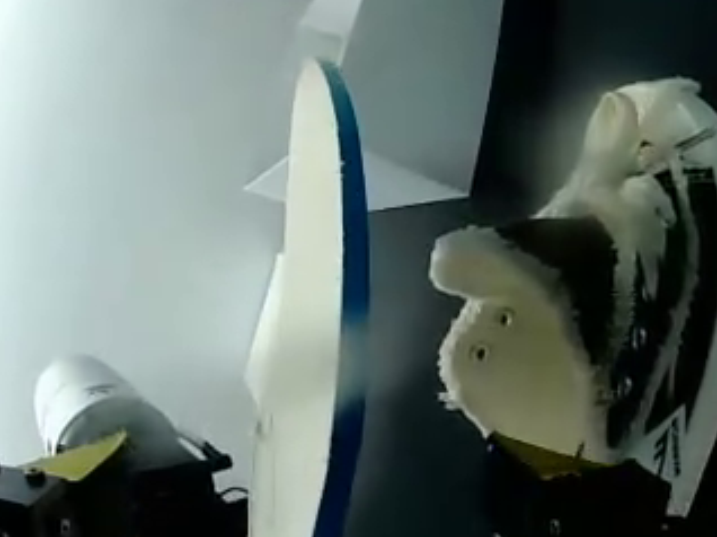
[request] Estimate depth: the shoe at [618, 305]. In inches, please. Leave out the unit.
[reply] 5.2
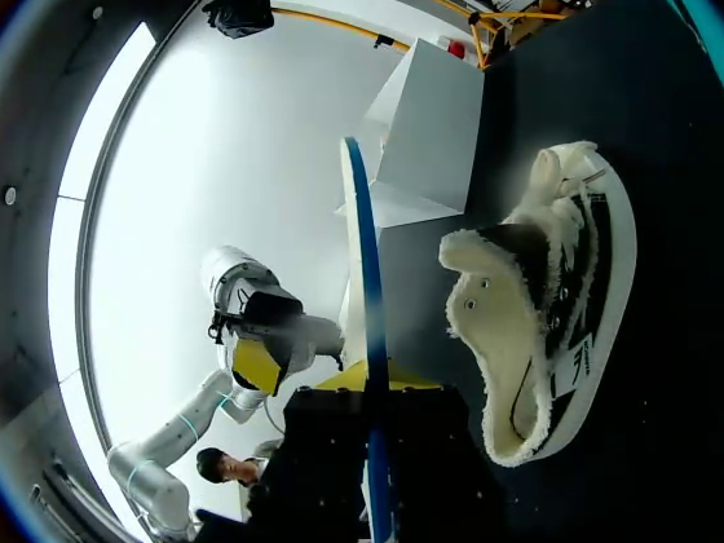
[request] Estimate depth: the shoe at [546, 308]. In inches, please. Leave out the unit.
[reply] 4.5
